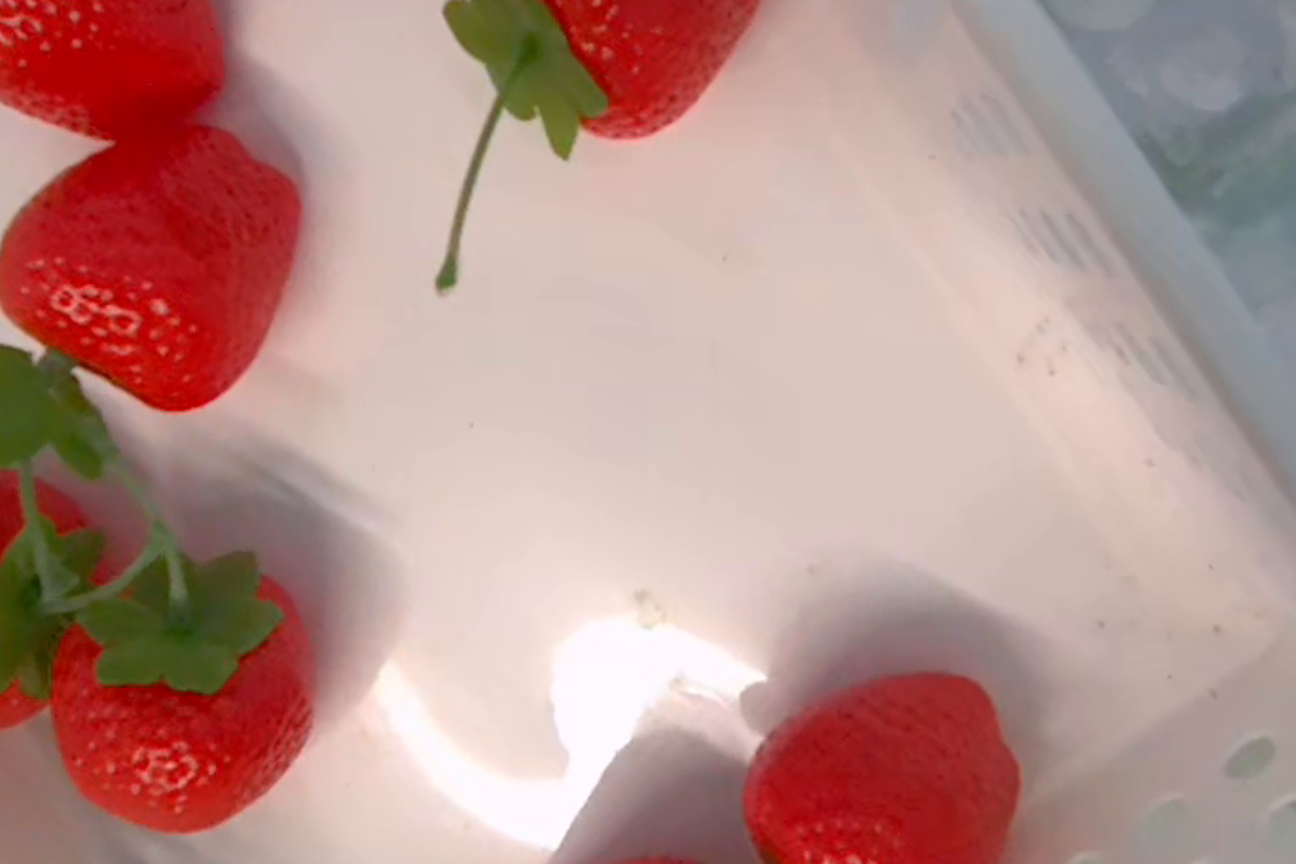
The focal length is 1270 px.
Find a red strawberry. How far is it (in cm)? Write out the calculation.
Pixel: (152, 245)
Endpoints: (87, 366), (225, 131)
Apparent span = √((225 − 87)² + (366 − 131)²) = 273 px
Physical span ≈ 4.1 cm
Depth = focal length × physical span / apparent span = 1270 × 4.1 / 273 = 19.1 cm
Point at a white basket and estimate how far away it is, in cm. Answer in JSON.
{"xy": [846, 395], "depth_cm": 20.5}
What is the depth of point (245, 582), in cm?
21.0
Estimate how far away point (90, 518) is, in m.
0.215
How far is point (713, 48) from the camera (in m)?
0.189
